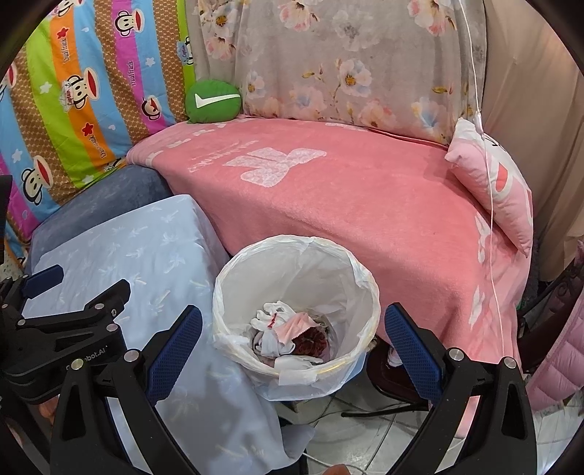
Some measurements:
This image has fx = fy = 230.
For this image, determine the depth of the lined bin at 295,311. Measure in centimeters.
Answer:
Its depth is about 50.1 centimeters.
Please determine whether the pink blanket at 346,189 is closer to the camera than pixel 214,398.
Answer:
no
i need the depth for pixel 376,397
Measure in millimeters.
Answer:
Close to 765 millimeters.
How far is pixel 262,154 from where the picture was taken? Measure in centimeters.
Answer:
I'd say 65.7 centimeters.
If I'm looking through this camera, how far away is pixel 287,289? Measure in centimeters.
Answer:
47.6 centimeters.
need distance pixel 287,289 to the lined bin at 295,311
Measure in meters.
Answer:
Roughly 0.062 meters.
